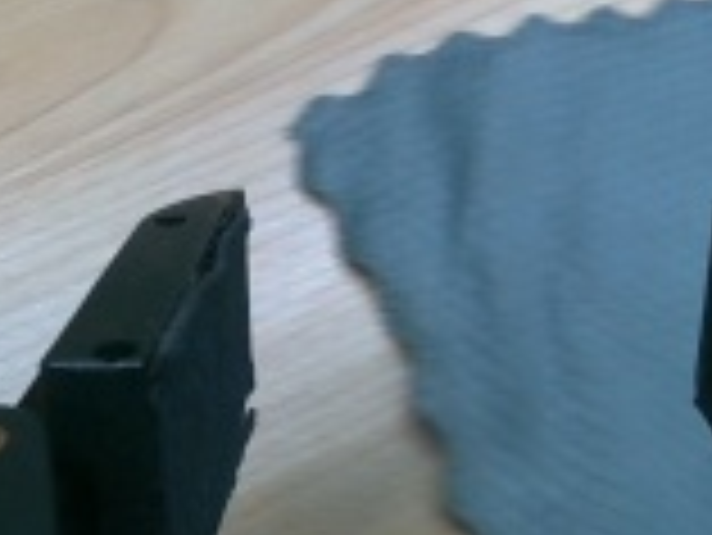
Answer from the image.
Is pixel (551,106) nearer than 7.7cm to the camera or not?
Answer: No.
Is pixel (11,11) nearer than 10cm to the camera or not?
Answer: No.
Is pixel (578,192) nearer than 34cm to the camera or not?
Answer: Yes.
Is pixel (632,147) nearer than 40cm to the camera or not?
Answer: Yes.
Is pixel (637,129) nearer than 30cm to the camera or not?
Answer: Yes.
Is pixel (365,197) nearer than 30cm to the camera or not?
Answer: Yes.
